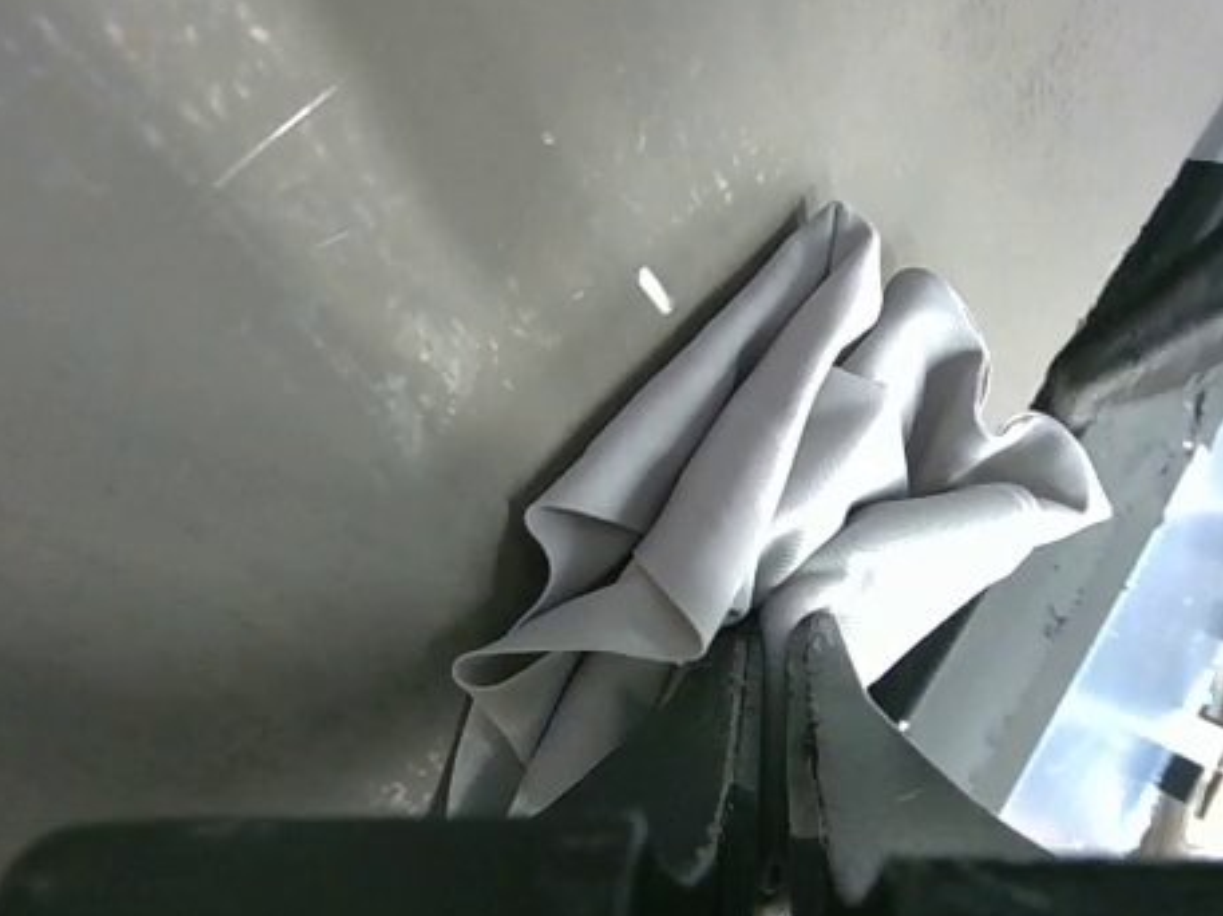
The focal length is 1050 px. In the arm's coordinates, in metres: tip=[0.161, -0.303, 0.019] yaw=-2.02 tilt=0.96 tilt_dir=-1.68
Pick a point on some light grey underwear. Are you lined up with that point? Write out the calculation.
Light grey underwear: pixel (820, 437)
Going straight down, the gripper lands at: (710, 604)
Gap right in the picture ≈ 0.006 m
Gap up in the picture ≈ 0.031 m
Picture right, in the arm's axes = (cos(yaw), sin(yaw)) = (cos(-2.02), sin(-2.02)) = (-0.434, -0.901)
Picture up, in the arm's axes = (-sin(yaw), cos(yaw)) = (0.901, -0.434)
Move = gap right · picture right + gap up · picture up = 0.006 · (-0.434, -0.901) + 0.031 · (0.901, -0.434) = (0.025, -0.019) m
New position = tip + move = (0.161, -0.303) + (0.025, -0.019) = (0.186, -0.322) m
Length of the move = √(0.025² + (-0.019)²) = 0.031 m
Lined up (within 0.02 m)? 0.031 ≥ 0.02, so no
